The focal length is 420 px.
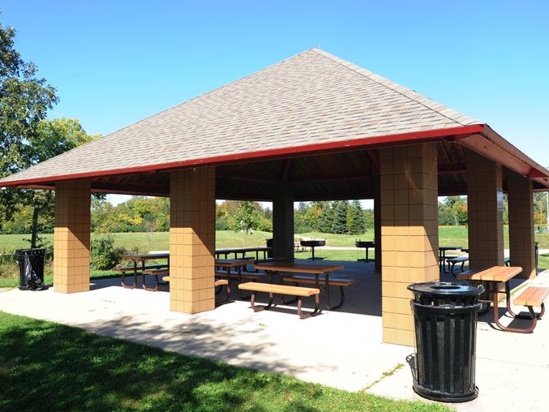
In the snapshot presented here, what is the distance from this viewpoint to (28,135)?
19578 mm

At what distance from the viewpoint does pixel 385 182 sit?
624 centimetres

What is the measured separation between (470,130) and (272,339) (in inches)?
157

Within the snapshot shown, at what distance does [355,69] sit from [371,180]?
769 centimetres

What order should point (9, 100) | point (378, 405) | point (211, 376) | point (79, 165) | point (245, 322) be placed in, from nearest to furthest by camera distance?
point (378, 405), point (211, 376), point (245, 322), point (79, 165), point (9, 100)

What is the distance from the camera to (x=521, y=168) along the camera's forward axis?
9.26 metres

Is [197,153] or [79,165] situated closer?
[197,153]

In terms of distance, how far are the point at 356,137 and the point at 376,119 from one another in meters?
0.63

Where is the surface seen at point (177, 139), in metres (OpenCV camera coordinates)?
(-2.14, -1.48, 9.64)

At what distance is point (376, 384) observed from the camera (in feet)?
14.4

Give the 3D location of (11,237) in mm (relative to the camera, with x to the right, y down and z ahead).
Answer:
(-35128, 4175, 59326)

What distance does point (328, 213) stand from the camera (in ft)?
191

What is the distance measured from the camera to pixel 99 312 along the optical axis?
8900 mm

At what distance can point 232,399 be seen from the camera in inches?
163

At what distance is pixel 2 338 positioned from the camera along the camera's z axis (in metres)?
6.89

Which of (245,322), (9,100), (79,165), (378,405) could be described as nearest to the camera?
(378,405)

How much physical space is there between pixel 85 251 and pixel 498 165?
35.8 feet

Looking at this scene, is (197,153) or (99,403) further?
(197,153)

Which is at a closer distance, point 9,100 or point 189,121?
point 189,121

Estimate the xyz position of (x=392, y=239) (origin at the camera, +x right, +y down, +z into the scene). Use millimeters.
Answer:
(1737, 494, 6146)

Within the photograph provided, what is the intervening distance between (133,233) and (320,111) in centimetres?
5461

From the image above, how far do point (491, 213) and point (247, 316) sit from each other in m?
5.83

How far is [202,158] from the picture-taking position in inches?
301
